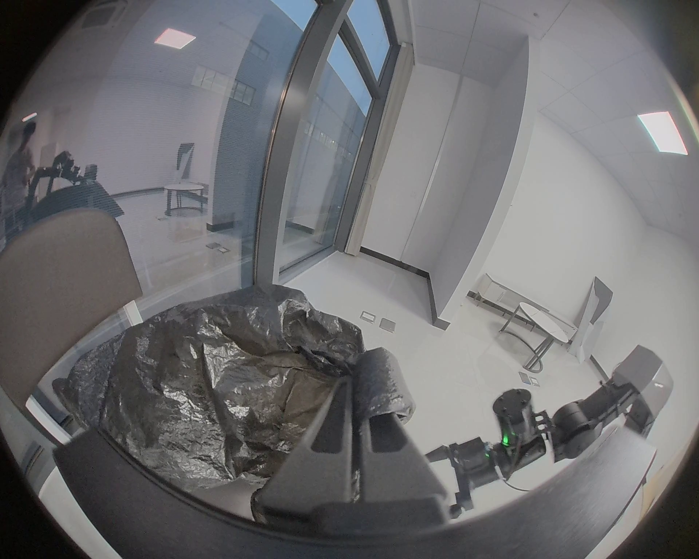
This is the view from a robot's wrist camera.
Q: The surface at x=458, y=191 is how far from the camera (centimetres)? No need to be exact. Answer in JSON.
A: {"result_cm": 209}
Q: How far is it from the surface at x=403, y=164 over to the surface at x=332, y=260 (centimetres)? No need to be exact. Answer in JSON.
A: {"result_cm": 154}
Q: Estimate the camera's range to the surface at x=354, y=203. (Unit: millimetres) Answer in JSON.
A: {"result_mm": 2291}
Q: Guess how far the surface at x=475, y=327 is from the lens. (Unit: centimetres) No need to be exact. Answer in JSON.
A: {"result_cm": 179}
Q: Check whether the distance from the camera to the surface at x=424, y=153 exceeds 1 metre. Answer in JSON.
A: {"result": true}
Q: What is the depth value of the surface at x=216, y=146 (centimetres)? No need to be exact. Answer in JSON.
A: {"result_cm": 61}
